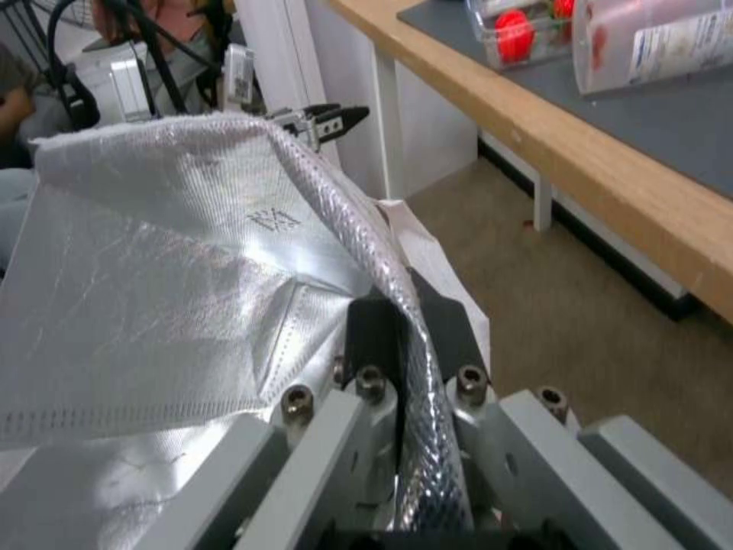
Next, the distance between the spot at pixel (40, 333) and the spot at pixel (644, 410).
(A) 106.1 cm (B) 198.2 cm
A
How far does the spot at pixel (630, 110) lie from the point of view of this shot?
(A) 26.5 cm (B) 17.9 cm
A
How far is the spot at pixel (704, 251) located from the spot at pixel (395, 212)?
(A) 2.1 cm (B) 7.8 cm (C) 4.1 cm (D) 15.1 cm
D
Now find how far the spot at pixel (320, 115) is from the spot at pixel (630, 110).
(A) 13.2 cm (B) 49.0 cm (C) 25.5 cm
C
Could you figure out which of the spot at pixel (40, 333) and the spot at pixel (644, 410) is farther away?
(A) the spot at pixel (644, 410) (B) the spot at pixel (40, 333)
A
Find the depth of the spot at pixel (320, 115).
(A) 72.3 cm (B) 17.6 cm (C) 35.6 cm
C
